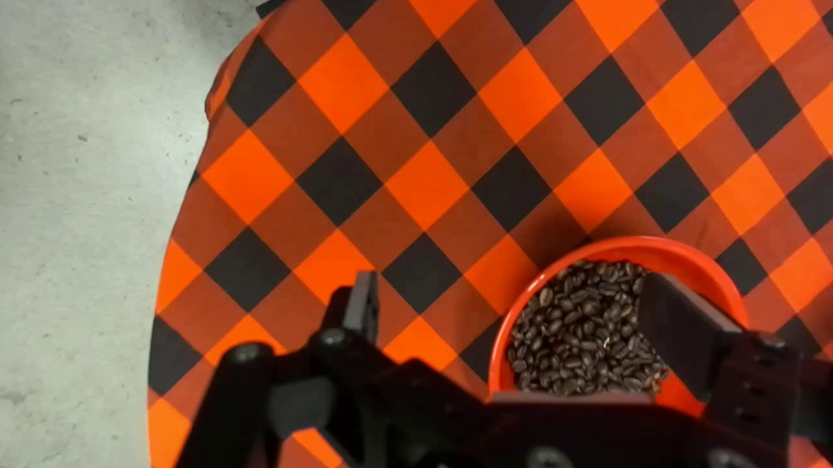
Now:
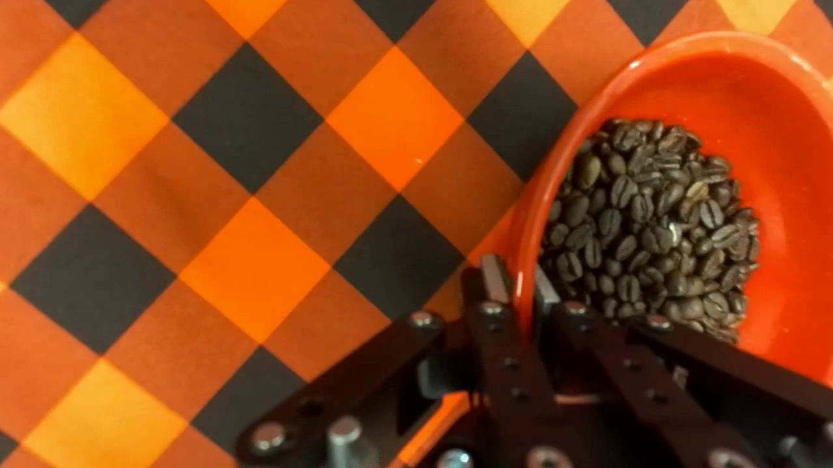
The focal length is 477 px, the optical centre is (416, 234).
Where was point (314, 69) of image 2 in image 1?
[461, 247]
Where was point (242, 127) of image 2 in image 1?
[418, 278]
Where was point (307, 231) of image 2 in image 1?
[447, 334]
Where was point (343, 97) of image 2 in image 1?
[476, 263]
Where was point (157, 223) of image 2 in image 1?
hidden
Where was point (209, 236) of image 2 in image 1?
[395, 335]
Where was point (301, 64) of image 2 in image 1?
[454, 245]
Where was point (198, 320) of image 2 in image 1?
hidden
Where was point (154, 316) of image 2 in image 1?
hidden
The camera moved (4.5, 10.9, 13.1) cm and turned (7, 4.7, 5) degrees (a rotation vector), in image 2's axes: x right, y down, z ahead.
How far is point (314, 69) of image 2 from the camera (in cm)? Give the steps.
Match in image 1: (461, 247)
Lens distortion: small
Without the rotation = (461, 247) rotated by (-7, -4.7, -5) degrees = (426, 303)
Shift in y = 303 − 69 = 234 px
Pixels from centre = 303 − 234 = 69 px
Depth = (focal length × move down − pixels from centre × move ahead) / shift = (477 × 10.9 − 69 × 13.1) / 234 = (5199.3 − 903.9) / 234 = 4295.4 / 234 = 18.4 cm
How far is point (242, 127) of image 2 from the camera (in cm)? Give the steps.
Match in image 1: (418, 278)
Lens distortion: small
Without the rotation = (418, 278) rotated by (-7, -4.7, -5) degrees = (385, 339)
Shift in y = 339 − 127 = 212 px
Pixels from centre = 339 − 234 = 105 px
Depth = (focal length × move down − pixels from centre × move ahead) / shift = (477 × 10.9 − 105 × 13.1) / 212 = (5199.3 − 1375.5) / 212 = 3823.8 / 212 = 18.0 cm
